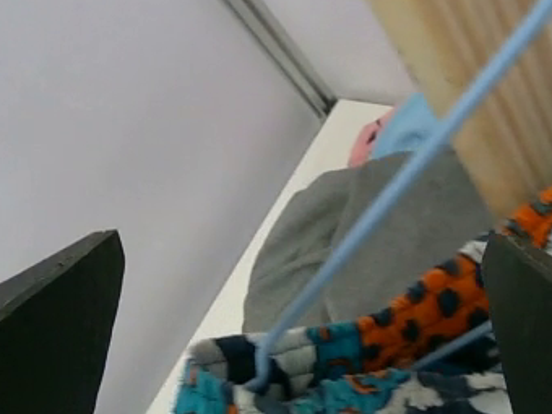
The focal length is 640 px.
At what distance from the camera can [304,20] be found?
731mm

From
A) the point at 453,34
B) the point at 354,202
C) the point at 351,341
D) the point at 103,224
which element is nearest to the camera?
the point at 453,34

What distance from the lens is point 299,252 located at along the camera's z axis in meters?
0.600

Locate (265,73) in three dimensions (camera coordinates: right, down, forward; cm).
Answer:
(-1.0, -17.7, 83.2)

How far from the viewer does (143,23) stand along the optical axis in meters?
0.710

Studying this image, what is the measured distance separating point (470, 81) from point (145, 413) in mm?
730

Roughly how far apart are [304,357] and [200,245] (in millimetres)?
607

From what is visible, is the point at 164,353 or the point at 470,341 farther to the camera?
the point at 164,353

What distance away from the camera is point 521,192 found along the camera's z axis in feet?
0.709

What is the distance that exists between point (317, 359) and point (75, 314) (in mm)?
117

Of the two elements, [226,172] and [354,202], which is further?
[226,172]

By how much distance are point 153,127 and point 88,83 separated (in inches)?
3.53

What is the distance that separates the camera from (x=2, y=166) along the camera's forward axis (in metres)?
0.641

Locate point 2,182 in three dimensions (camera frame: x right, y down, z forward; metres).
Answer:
(-0.266, -0.027, 0.644)

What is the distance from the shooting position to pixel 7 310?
0.324ft

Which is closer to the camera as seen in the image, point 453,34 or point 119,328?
point 453,34

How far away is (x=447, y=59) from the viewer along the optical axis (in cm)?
17.0

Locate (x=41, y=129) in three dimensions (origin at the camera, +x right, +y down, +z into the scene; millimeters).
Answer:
(-234, -82, 659)

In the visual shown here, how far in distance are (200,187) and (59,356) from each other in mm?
691

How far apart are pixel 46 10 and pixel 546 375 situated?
631 millimetres

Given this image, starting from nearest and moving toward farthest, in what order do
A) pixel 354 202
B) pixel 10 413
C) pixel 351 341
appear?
pixel 10 413, pixel 351 341, pixel 354 202

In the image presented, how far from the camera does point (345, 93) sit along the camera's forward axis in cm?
83.2

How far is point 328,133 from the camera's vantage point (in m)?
0.901
